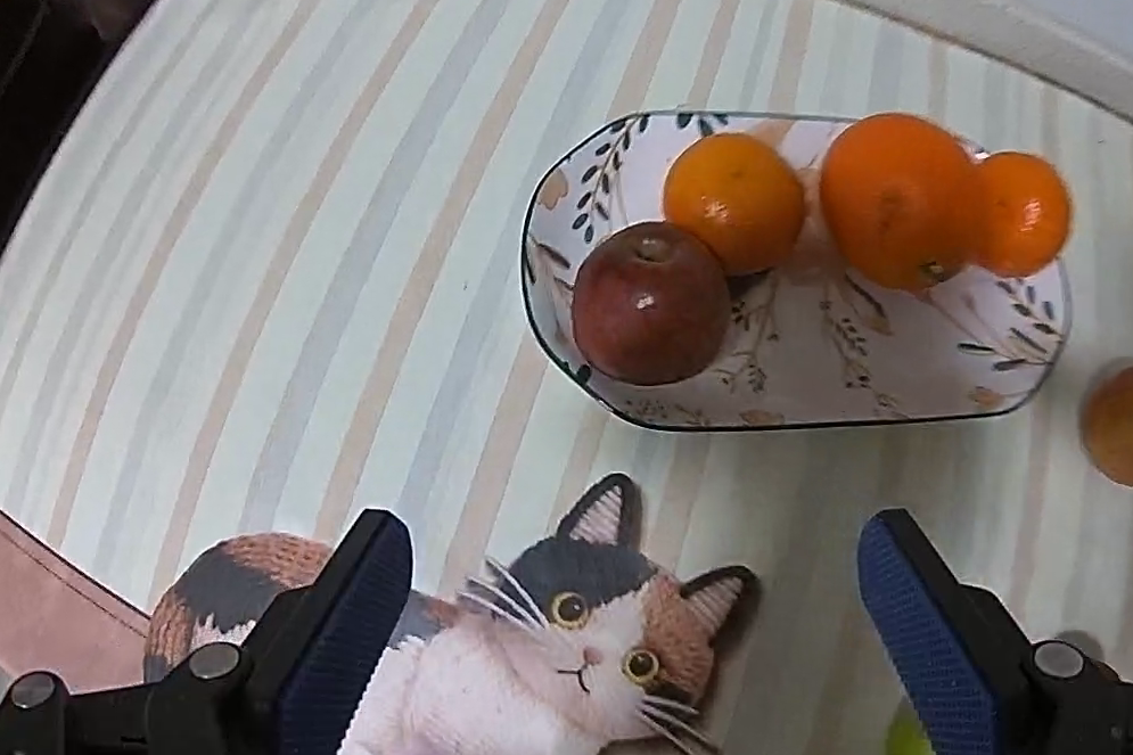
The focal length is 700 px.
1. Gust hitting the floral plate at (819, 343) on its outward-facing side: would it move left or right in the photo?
left
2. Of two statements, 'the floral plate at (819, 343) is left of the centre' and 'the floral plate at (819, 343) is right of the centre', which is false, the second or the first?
the first
